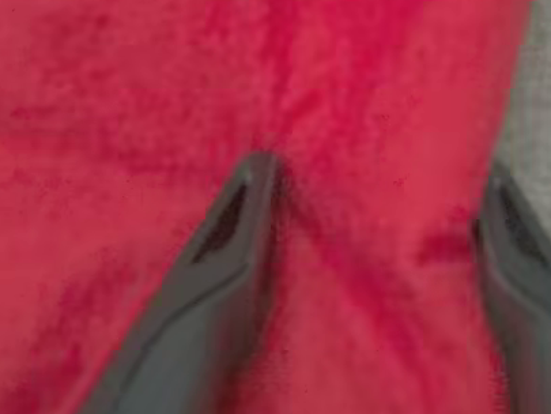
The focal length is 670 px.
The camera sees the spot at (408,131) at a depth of 9 cm.
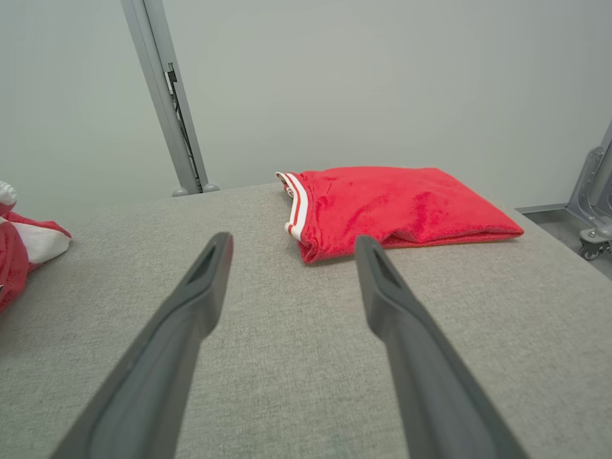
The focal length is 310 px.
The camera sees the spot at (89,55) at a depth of 54 cm.
